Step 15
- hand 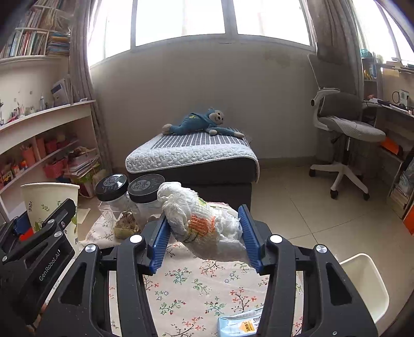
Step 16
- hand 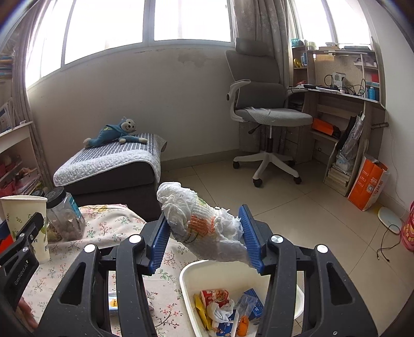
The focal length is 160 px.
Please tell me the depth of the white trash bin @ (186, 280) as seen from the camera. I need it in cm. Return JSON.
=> {"answer_cm": 29.2}
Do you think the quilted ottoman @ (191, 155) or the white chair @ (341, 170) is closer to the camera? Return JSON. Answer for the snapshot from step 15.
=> {"answer": "quilted ottoman"}
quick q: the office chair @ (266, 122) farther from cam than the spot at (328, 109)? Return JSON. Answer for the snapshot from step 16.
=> {"answer": false}
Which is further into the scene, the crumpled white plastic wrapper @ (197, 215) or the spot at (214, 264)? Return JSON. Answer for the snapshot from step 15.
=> {"answer": "spot at (214, 264)"}
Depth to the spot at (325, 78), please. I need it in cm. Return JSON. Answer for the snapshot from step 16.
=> {"answer_cm": 97.7}
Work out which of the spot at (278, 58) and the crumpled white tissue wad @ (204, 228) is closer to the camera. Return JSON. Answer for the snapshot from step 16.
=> {"answer": "crumpled white tissue wad @ (204, 228)"}
